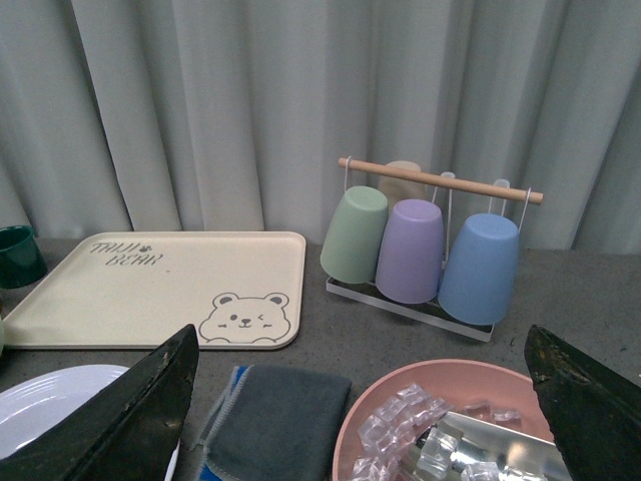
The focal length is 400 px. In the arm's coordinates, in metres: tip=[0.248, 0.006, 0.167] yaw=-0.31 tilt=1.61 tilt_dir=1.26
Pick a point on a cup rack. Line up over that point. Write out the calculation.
Cup rack: at (448, 182)
Where the gripper would land: below the image
Error right in the image ≈ 0.148 m
Error up in the image ≈ 0.401 m
Image right, in the arm's axes = (cos(yaw), sin(yaw)) = (cos(-0.31), sin(-0.31)) = (0.952, -0.305)
Image up, in the arm's axes = (-sin(yaw), cos(yaw)) = (0.305, 0.952)
Move = error right × image right + error up × image up = 0.148 × (0.952, -0.305) + 0.401 × (0.305, 0.952) = (0.263, 0.337) m
New position = tip + move = (0.248, 0.006) + (0.263, 0.337) = (0.511, 0.343) m
Distance to move = √(0.263² + 0.337²) = 0.427 m
Already lined up (within 0.02 m)? 0.427 ≥ 0.02, so no
